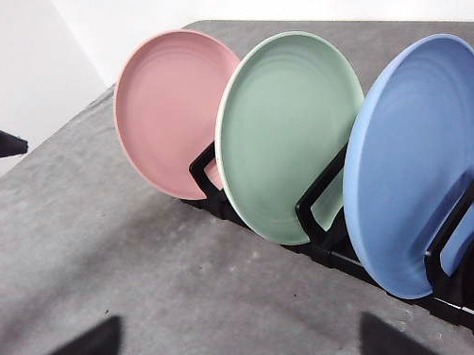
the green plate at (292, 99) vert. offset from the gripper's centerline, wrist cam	0.036 metres up
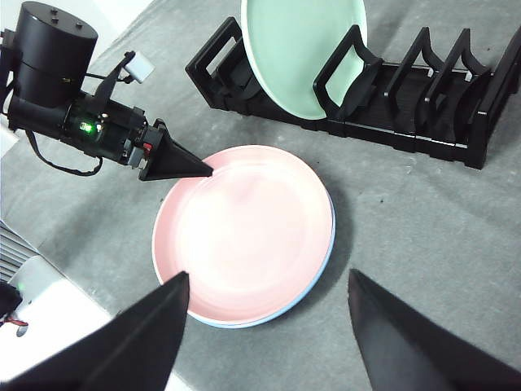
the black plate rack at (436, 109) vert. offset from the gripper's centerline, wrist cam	0.015 metres up
